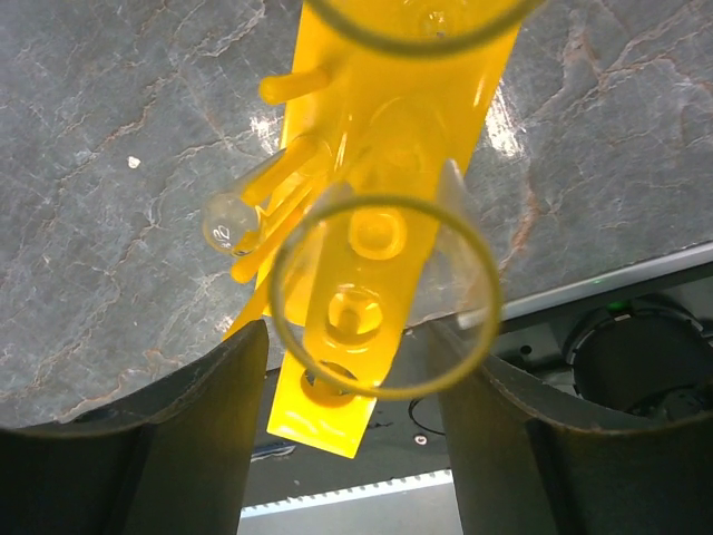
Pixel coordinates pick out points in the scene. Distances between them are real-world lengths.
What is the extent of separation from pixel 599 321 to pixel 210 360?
195 mm

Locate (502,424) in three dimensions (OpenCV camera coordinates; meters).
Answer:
(0.027, 0.028, 0.079)

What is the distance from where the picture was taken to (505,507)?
79 mm

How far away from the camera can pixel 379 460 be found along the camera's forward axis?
0.31 meters

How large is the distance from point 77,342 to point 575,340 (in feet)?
1.05

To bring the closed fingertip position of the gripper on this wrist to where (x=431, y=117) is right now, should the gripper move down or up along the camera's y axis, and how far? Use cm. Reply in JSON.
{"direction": "up", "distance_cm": 6.5}

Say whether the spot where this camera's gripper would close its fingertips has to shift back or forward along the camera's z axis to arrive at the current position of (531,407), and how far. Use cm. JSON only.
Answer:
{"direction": "back", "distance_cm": 7.4}

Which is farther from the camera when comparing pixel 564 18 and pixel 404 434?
pixel 404 434

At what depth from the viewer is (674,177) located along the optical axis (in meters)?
0.20

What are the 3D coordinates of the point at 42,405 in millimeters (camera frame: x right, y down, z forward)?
(-244, 107, 337)

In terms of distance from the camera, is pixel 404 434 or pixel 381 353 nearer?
pixel 381 353

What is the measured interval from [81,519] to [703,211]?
256 millimetres

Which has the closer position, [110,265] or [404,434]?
[110,265]

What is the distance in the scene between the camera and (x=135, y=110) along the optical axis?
8.71 inches

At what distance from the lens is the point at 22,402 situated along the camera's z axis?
0.34m

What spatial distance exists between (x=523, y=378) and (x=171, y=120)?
20.8 cm

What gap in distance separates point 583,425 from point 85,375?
13.63 inches

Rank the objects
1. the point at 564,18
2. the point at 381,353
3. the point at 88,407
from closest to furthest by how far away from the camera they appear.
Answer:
the point at 381,353, the point at 564,18, the point at 88,407

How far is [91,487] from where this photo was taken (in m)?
0.05

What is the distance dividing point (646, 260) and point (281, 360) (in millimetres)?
215

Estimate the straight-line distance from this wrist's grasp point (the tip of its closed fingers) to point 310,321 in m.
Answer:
0.01

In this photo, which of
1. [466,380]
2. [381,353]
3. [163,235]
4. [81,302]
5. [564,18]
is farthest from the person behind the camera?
[81,302]

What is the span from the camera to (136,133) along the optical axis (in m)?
0.23

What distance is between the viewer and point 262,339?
139 mm

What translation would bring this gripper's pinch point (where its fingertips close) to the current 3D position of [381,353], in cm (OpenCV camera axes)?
(1.1, 0.9, 0.4)

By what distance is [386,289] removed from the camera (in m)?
0.14

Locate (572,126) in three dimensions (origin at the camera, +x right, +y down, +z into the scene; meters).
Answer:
(0.099, -0.064, 0.196)
